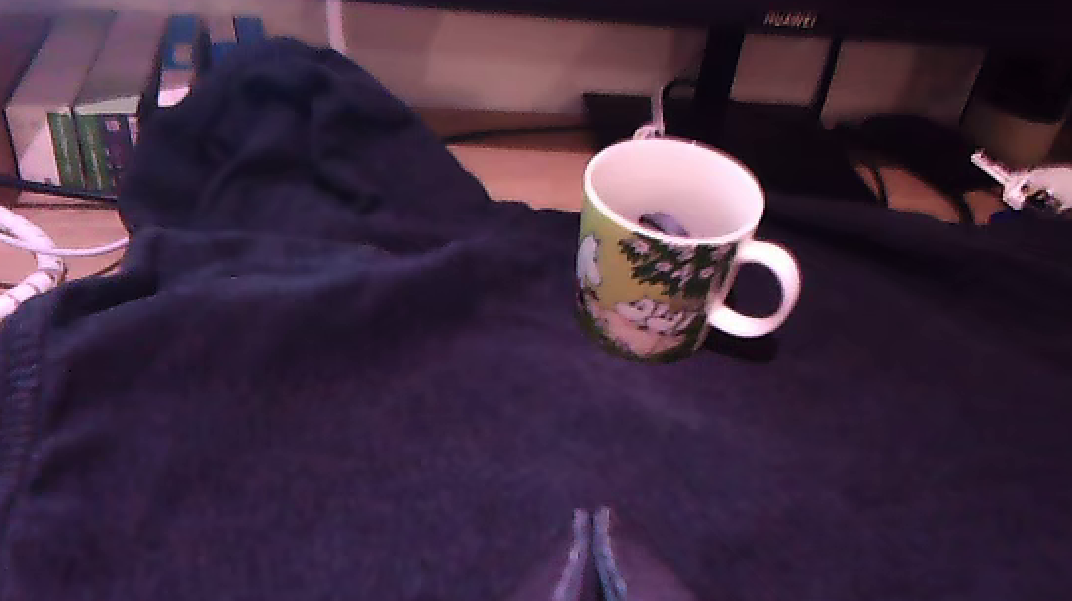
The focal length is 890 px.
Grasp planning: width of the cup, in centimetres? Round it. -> 11 cm
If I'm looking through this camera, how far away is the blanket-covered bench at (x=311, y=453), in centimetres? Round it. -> 35 cm
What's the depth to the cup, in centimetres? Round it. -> 38 cm
